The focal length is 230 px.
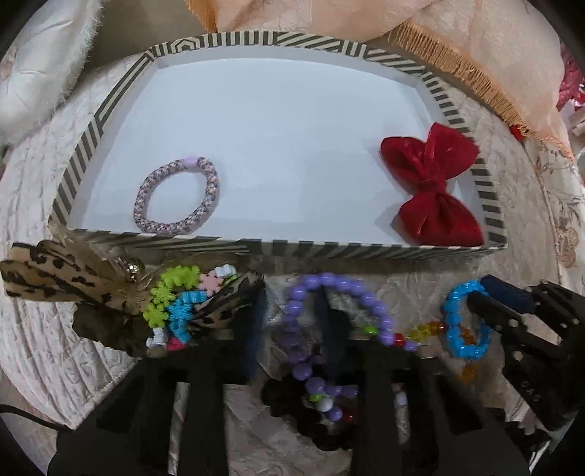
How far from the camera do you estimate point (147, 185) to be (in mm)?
125

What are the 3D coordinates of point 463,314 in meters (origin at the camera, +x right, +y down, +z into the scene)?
(0.126, 0.053, 0.121)

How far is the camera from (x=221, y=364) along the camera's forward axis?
0.066 meters

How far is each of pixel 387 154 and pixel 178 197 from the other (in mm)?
138

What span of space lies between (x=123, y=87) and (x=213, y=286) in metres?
0.227

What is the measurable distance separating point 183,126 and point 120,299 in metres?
0.129

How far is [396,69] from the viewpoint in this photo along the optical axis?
0.177 metres

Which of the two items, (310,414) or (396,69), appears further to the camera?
(396,69)

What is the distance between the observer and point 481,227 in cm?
12.6

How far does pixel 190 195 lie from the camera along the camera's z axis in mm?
126

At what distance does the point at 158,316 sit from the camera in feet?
0.310

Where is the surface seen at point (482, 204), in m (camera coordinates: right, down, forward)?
(0.149, -0.027, 0.126)

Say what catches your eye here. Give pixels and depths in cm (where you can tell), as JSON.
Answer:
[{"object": "blue bead bracelet", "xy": [455, 327]}, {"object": "braided hair tie", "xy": [175, 197]}, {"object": "leopard bow", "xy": [54, 277]}, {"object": "purple bead bracelet", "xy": [344, 288]}, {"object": "striped tray", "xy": [329, 249], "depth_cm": 10.6}, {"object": "red bow", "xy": [435, 186], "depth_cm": 12.4}]

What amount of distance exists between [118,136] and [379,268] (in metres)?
0.227

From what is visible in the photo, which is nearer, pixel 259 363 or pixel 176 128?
pixel 259 363

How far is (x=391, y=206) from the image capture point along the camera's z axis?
139mm

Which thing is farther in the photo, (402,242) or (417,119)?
(417,119)

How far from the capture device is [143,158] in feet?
0.436
